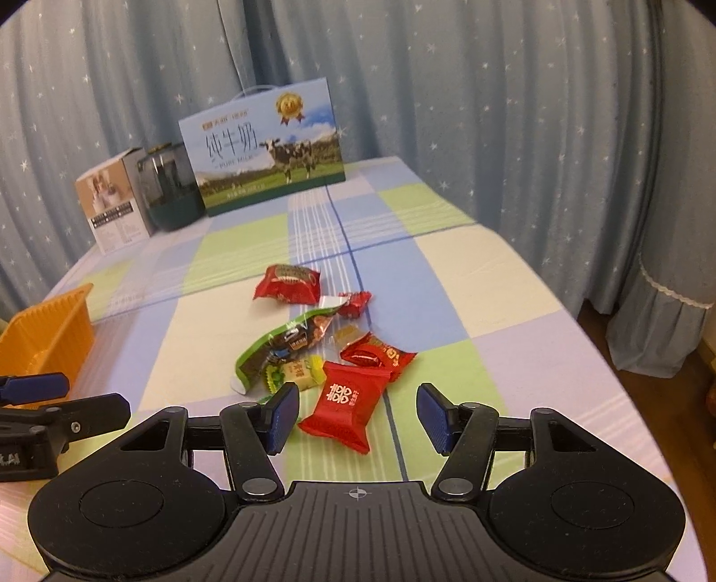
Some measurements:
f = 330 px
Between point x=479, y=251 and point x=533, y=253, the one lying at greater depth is point x=533, y=253.
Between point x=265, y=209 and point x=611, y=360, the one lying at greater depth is point x=611, y=360.
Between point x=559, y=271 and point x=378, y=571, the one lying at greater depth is point x=559, y=271.
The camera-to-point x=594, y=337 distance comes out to 113.6 cm.
